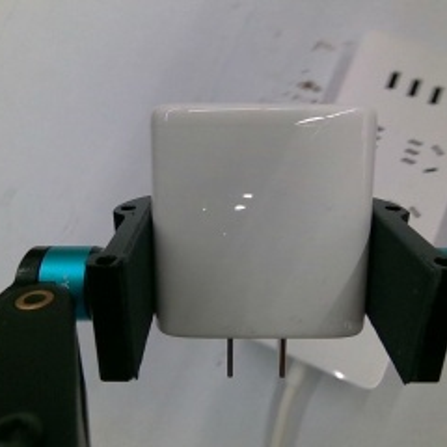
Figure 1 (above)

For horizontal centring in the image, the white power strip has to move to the left.
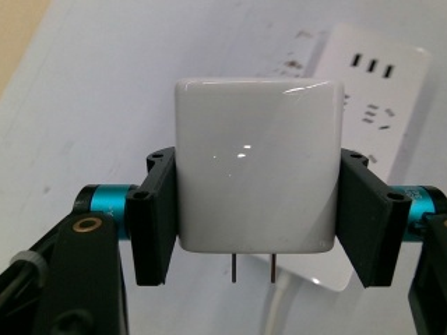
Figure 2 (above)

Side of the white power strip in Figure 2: right.
